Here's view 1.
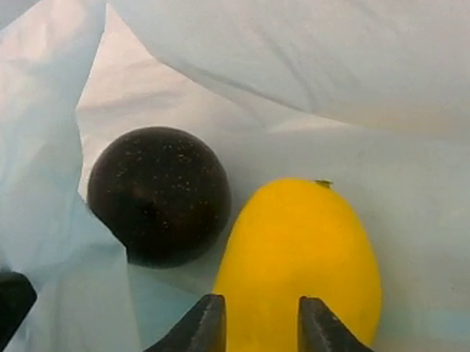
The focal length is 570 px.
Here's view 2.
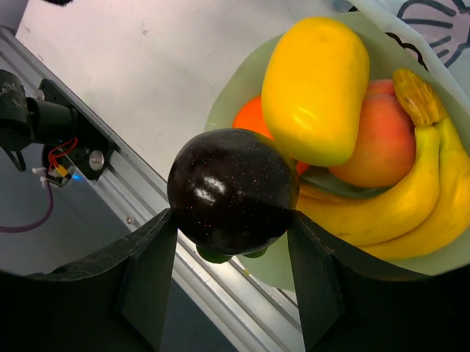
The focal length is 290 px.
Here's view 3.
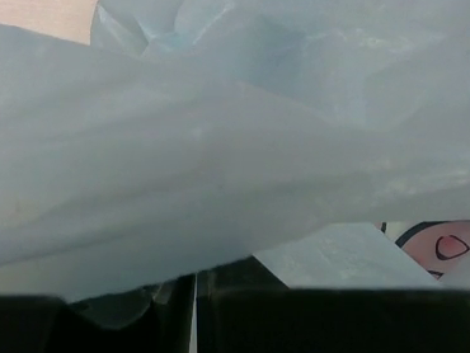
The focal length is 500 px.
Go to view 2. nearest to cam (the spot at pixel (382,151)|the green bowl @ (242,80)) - The spot at pixel (382,151).
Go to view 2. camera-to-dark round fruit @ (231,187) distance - 12 cm.
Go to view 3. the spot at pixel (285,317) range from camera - 4 cm.
